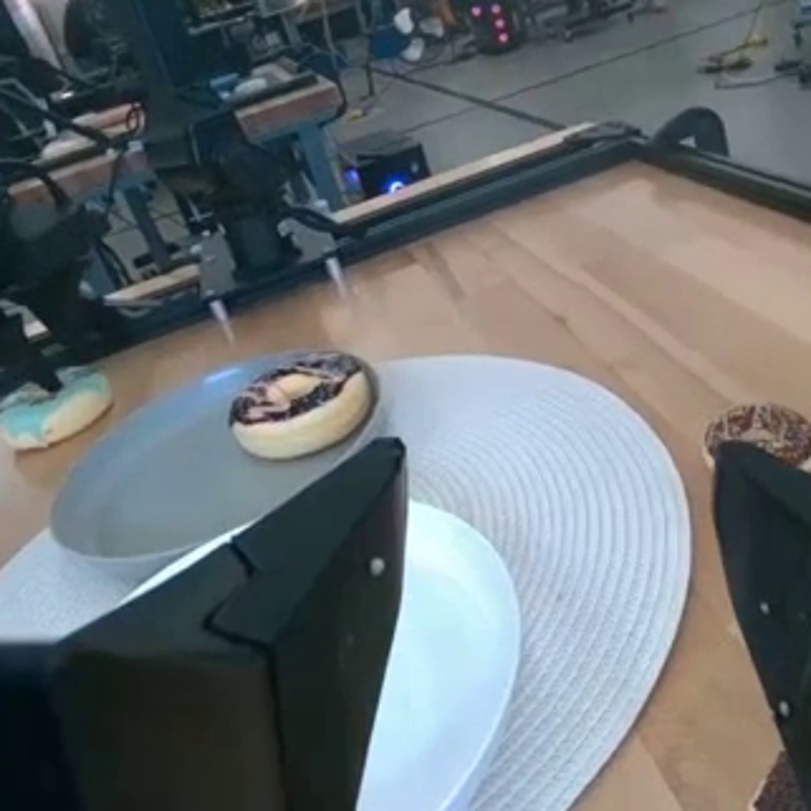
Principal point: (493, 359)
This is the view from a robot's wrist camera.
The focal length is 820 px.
Vector, fingertips to the mini brown donut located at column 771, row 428, camera axes x right, y down, z forward, centimetres. (11.4, 1.6, 25.5)
